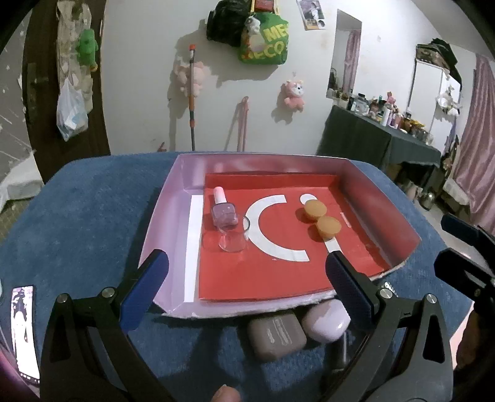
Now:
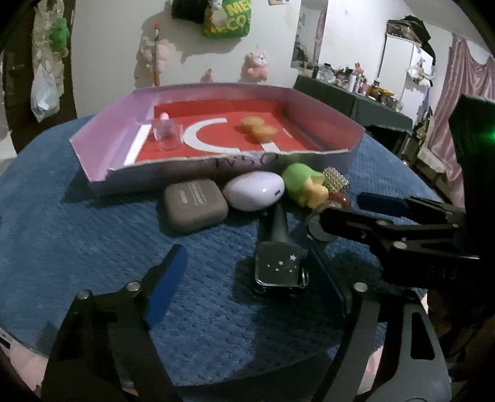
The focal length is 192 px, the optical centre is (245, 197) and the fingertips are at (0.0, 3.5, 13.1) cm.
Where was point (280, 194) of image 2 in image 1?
[348, 324]
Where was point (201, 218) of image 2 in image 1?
[285, 353]
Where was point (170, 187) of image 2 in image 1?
[254, 322]
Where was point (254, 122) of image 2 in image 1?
[317, 212]
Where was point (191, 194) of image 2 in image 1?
[277, 333]
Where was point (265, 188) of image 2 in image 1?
[340, 324]
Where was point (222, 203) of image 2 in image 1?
[303, 338]
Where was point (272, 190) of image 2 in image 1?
[344, 325]
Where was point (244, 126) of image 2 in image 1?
[306, 215]
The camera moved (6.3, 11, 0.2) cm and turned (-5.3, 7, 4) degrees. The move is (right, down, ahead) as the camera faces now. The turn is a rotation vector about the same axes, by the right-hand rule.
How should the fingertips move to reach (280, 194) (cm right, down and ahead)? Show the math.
Match in image 1: (348, 324)
Lens distortion: too large to triangulate
Depth: about 15.9 cm
Right of the camera = (x - centre x) * depth / focal length = (280 - 245) * 15.9 / 192 = 2.9 cm
Down from the camera = (y - centre y) * depth / focal length = (194 - 197) * 15.9 / 192 = -0.2 cm
From the fingertips = (right, down, depth) - fingertips = (2.9, -0.2, 15.9) - (0.0, 3.5, 13.1) = (2.9, -3.7, 2.8) cm
Would the fingertips close on that exact spot? no
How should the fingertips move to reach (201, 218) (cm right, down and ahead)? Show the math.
Match in image 1: (285, 353)
Lens distortion: too large to triangulate
Depth: about 14.0 cm
Right of the camera = (x - centre x) * depth / focal length = (201 - 245) * 14.0 / 192 = -3.2 cm
Down from the camera = (y - centre y) * depth / focal length = (218 - 197) * 14.0 / 192 = 1.5 cm
From the fingertips = (right, down, depth) - fingertips = (-3.2, 1.5, 14.0) - (0.0, 3.5, 13.1) = (-3.2, -2.0, 0.9) cm
Would the fingertips close on that exact spot? maybe
